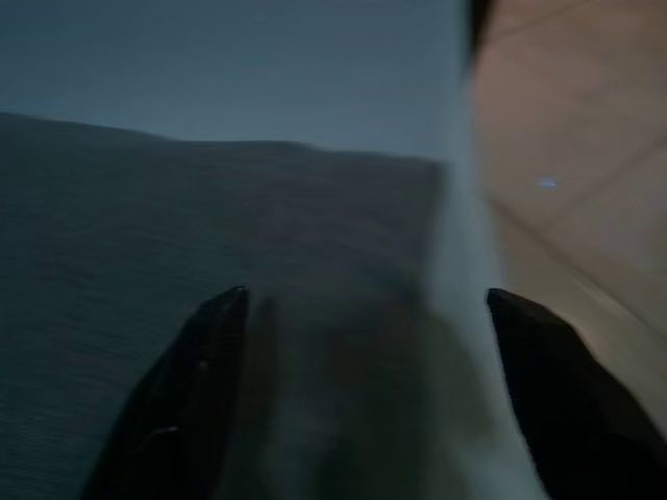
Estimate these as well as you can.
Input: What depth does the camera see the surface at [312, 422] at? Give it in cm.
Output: 11.0 centimeters.
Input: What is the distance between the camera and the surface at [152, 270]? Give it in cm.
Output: 13.0 centimeters.
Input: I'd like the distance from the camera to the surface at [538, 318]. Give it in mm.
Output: 90 millimeters.
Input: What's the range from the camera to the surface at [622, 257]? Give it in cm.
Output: 81.9 centimeters.
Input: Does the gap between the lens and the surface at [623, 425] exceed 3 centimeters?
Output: Yes.
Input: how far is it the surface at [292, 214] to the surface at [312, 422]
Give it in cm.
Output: 7.4 centimeters.
